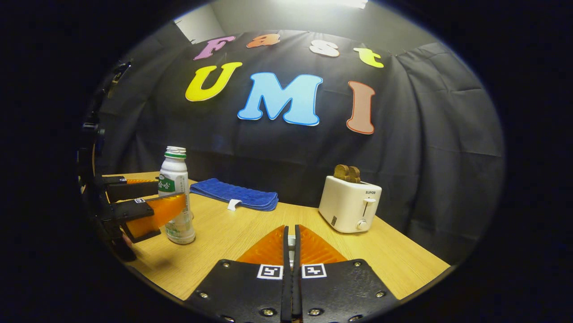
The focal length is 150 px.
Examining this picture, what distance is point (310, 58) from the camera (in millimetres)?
582

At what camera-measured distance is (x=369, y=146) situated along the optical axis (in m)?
0.555

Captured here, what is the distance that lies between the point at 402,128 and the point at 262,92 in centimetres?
69.8

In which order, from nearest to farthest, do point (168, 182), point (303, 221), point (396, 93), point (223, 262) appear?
point (223, 262)
point (168, 182)
point (303, 221)
point (396, 93)

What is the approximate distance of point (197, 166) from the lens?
0.607m

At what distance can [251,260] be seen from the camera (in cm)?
7.3

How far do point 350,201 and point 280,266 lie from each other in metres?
0.308

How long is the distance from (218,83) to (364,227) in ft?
2.955

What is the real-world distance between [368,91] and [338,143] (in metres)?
0.385

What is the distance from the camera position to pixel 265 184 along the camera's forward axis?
0.591 meters

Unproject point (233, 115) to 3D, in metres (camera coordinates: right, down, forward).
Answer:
(-0.237, -0.250, 0.568)

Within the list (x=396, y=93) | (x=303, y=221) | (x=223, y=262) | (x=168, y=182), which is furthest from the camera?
(x=396, y=93)

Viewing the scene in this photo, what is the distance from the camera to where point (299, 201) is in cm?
58.4

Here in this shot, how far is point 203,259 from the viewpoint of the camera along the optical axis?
6.16 inches

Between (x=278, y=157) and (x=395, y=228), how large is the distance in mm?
649

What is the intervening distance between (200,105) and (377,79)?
0.982 meters

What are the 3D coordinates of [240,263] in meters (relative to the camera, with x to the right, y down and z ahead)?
(-0.028, 0.066, 0.063)

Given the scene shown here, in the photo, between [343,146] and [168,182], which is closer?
[168,182]

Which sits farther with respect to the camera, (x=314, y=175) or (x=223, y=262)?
(x=314, y=175)

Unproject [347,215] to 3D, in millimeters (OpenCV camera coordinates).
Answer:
(154, 144, 321)

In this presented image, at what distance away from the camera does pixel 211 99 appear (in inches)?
22.27

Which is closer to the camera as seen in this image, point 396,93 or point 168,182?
point 168,182

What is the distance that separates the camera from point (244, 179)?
59.9 cm
